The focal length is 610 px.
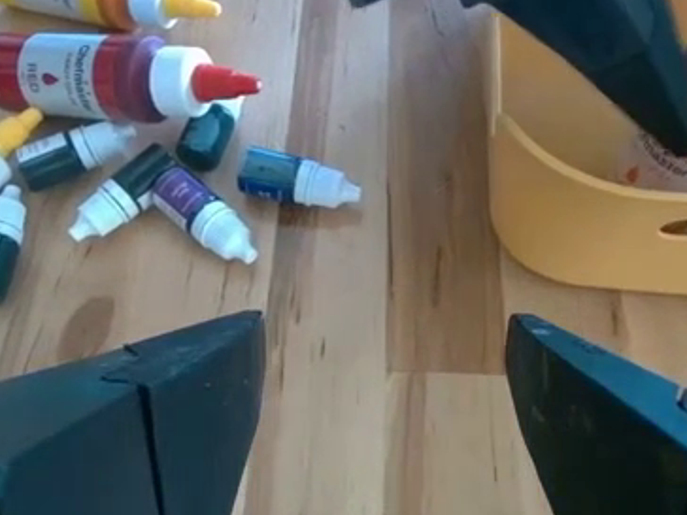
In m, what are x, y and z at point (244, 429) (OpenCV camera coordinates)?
(-0.015, 0.025, 0.091)

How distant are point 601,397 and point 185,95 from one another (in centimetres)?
19.7

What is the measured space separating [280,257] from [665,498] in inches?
7.29

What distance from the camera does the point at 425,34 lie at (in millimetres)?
298

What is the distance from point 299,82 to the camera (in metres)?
0.28

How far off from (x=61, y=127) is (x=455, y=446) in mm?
207

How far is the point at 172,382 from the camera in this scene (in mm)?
67

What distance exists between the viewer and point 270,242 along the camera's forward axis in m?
0.24

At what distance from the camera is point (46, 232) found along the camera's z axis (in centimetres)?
24.5

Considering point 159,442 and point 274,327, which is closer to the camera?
point 159,442

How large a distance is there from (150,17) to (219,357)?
0.24 m

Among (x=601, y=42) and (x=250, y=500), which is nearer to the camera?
(x=601, y=42)

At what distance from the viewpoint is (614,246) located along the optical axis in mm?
190

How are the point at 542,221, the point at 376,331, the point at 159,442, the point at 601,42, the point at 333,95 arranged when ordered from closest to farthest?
the point at 159,442 → the point at 601,42 → the point at 542,221 → the point at 376,331 → the point at 333,95

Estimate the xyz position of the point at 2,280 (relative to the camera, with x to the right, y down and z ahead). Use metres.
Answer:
(-0.126, 0.008, 0.224)

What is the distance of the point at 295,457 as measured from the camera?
0.20 metres

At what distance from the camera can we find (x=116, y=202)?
23.4cm

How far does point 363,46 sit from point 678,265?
0.17 meters

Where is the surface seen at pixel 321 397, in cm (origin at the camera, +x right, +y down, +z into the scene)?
(-0.8, 4.8, 21.3)

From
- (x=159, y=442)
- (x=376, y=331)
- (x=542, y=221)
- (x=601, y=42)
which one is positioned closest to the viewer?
(x=159, y=442)

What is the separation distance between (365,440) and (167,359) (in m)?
0.14

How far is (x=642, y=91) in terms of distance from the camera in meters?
0.17

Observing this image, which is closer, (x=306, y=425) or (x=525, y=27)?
(x=525, y=27)
